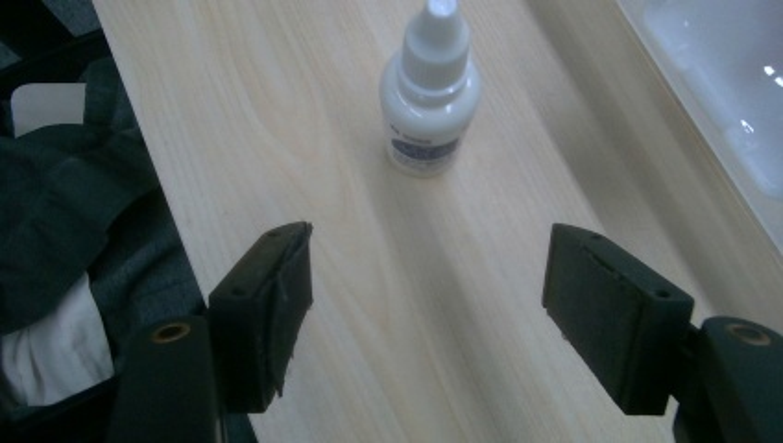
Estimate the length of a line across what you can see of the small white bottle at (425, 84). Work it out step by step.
Physical span: about 2.8 cm
Endpoints: (387, 68), (475, 105)
Span in pixels = sqrt((475 - 387)^2 + (105 - 68)^2) = 95 px
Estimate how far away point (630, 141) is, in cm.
16.5
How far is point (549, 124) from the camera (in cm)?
16.7
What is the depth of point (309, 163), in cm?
16.7
